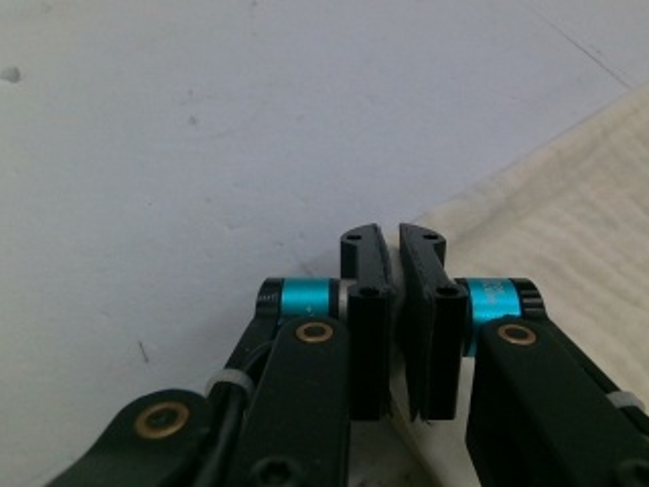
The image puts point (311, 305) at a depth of 8.2 centimetres.
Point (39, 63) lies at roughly 14.6 centimetres from the camera.
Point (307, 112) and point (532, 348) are 10.4 centimetres apart.
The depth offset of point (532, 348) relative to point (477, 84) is -9.0 centimetres.
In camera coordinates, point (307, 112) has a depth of 14.3 centimetres.
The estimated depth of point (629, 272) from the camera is 12.1 centimetres.
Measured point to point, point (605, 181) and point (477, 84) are 5.5 centimetres apart.
